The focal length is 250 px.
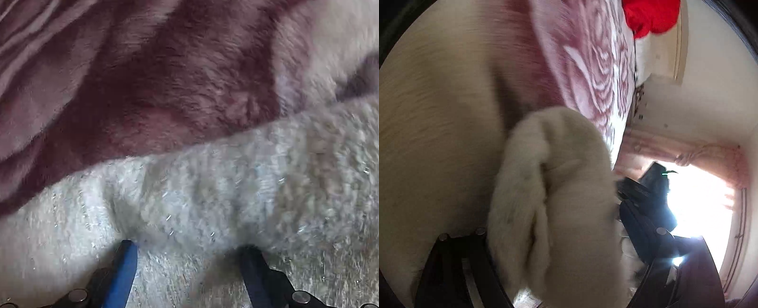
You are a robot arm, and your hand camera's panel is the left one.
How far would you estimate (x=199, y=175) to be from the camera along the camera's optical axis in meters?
0.112

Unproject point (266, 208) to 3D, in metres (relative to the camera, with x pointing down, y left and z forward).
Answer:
(0.023, -0.033, 0.102)

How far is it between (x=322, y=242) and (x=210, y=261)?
5.3 cm

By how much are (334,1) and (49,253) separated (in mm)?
225

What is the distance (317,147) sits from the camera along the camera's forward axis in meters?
0.101

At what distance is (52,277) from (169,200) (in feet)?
0.246

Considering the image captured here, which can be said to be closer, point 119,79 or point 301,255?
point 301,255

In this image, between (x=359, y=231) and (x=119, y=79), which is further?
(x=119, y=79)

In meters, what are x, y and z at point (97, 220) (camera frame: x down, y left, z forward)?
(0.032, 0.046, 0.117)

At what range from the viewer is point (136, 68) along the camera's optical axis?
143 mm

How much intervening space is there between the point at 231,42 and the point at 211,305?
5.39 inches

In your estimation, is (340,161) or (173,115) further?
(173,115)

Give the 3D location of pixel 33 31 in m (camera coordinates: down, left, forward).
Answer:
(-0.111, 0.133, 0.169)

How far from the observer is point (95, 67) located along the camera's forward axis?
0.500 feet

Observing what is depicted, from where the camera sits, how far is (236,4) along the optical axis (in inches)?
5.17

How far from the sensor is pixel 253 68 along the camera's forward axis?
12.8 centimetres

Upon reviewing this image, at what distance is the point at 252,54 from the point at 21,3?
22.4 cm

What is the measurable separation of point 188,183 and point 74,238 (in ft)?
0.210

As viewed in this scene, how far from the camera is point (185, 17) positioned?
14.0cm

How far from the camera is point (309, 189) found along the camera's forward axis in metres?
0.097

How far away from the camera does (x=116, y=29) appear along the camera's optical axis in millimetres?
150
